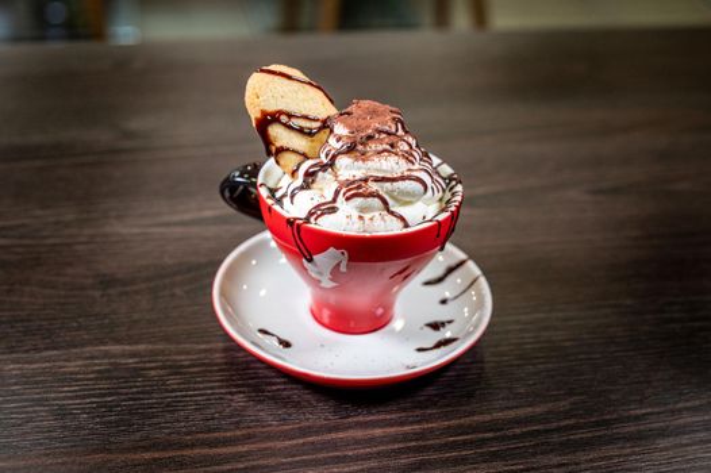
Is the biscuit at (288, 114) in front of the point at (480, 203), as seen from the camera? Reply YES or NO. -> YES
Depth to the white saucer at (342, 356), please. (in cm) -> Around 65 centimeters
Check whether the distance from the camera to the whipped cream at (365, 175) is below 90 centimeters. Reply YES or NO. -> YES
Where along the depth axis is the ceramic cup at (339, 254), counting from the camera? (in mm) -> Around 615 millimeters
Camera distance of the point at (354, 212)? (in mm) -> Around 615 millimeters
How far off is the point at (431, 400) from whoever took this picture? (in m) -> Around 0.63 meters
